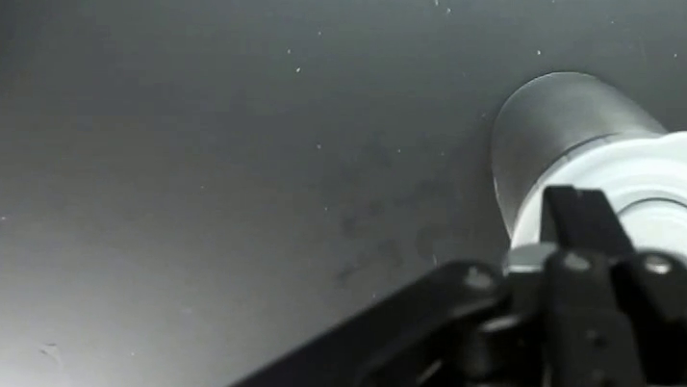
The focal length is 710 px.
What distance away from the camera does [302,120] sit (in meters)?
0.478

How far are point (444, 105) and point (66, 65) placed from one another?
253mm

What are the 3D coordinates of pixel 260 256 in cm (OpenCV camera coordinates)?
(-5.6, 4.3, 50.7)

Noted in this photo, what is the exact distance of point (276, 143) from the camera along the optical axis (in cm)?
48.5

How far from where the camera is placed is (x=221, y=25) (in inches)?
18.60

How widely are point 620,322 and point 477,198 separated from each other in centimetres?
37.2

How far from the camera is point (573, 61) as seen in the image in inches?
17.09

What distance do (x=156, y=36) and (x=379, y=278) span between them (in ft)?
0.720

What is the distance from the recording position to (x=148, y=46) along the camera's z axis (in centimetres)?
48.5

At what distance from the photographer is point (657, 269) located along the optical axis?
4.75 inches

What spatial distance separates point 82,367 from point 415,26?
345mm

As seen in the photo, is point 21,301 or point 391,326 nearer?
point 391,326

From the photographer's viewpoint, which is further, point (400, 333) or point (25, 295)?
point (25, 295)

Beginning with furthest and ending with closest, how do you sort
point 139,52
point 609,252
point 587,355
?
point 139,52 → point 609,252 → point 587,355

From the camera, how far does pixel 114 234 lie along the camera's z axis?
1.717ft

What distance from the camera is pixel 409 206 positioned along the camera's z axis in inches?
18.83

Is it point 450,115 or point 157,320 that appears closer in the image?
point 450,115

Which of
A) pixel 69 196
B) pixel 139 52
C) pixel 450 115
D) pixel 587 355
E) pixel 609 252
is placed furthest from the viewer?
pixel 69 196

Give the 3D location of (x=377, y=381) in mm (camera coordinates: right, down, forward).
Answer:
(5, 26, 98)

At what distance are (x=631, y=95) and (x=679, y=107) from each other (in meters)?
0.032

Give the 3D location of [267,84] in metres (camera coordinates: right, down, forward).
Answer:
(-0.049, -0.072, 0.476)

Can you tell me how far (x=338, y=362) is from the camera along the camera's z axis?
0.332ft

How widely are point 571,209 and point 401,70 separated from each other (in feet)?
1.045
